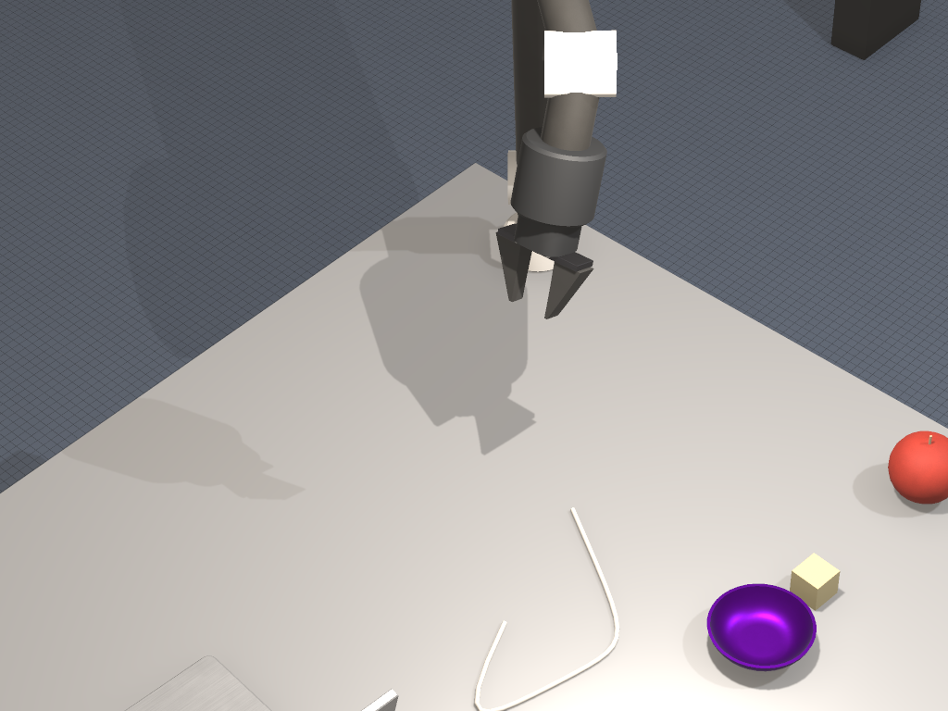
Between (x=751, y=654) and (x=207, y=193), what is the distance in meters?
1.852

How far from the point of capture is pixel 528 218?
6.279ft

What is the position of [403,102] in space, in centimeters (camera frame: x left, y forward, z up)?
(12.0, 378.9, 42.8)

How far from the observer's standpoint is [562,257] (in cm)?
193.2

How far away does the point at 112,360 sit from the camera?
334.9 cm

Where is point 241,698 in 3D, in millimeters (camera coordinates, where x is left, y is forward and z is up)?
(203, 1955, -299)

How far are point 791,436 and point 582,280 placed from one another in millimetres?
354

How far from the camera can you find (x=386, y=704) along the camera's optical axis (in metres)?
1.709

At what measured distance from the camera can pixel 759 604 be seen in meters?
2.018

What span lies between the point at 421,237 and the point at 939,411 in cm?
110.7

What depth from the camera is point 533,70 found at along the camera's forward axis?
2.136 metres

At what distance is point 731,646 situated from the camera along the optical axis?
1991 mm

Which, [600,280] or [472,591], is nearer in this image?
[472,591]

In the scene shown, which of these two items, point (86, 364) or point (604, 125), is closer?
point (86, 364)

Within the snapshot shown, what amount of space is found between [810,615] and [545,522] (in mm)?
271

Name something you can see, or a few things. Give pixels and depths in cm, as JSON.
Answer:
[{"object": "bowl", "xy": [761, 627], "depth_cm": 200.7}]

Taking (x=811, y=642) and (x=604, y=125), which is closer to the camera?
(x=811, y=642)

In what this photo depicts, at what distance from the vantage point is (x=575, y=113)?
1.880 meters
